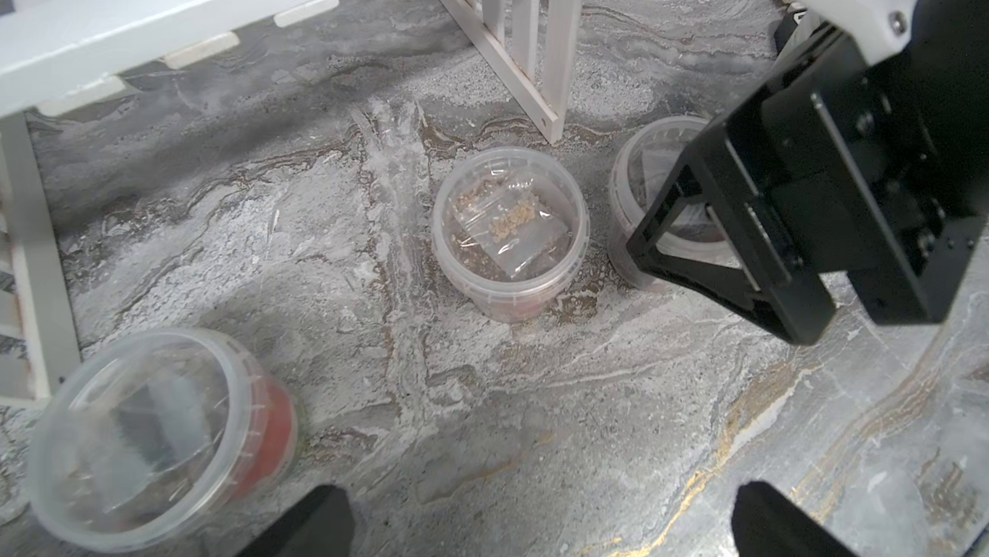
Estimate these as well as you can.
Given the gripper's current pointing direction, how far ahead of the fingertips is the container located at (166, 431) (cm)? Return JSON. Answer: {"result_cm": 4.5}
Estimate how far the container located at (166, 431) sits to the left or right of the gripper tips. Report lengths in cm. Return JSON. Use signs: + is right. Answer: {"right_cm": -13.2}
